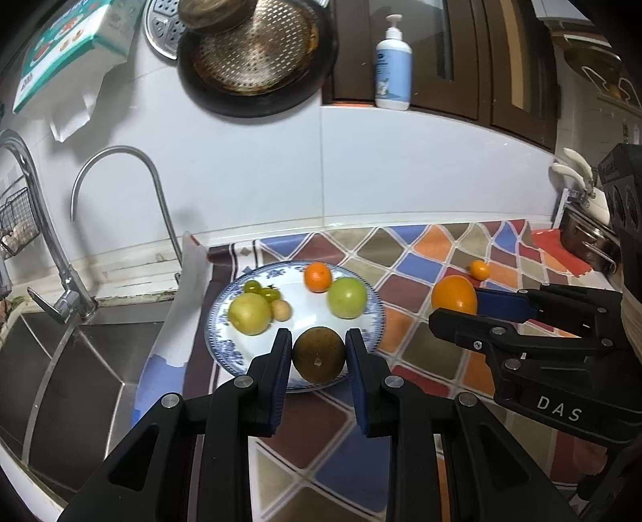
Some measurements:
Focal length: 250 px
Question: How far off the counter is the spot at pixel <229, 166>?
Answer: Its height is 16.2 cm.

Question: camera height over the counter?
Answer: It's 22.1 cm up.

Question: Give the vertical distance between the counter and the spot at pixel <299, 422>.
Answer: It's 0.0 cm up.

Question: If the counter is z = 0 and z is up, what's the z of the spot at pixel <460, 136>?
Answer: Its height is 21.4 cm.

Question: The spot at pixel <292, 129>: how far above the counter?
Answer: It's 20.9 cm up.

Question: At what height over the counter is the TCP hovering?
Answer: The tips are 11.7 cm up.

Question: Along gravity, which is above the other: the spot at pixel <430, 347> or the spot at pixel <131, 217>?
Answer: It's the spot at pixel <131, 217>.

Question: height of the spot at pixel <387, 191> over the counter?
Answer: It's 9.9 cm up.

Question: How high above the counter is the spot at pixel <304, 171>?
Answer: It's 13.9 cm up.

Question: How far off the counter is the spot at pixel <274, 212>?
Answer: Its height is 7.7 cm.

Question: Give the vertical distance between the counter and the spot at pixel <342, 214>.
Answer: Its height is 6.1 cm.

